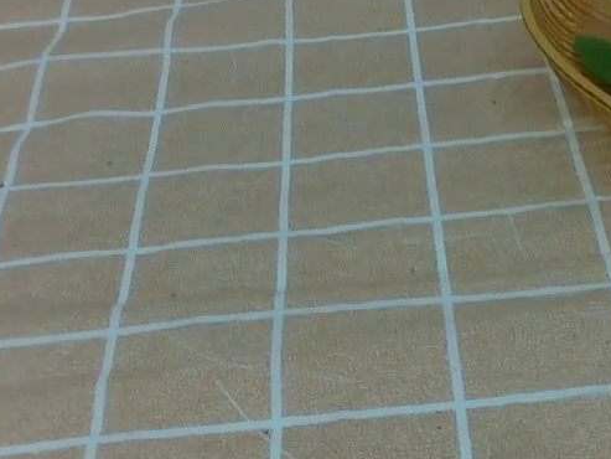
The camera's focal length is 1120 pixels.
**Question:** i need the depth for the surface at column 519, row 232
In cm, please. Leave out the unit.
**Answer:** 33

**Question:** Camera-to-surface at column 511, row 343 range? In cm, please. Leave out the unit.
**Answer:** 30

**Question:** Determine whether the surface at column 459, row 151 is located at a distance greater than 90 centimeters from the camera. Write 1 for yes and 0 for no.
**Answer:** 0

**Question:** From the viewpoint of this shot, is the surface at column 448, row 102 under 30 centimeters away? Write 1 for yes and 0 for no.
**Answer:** 0

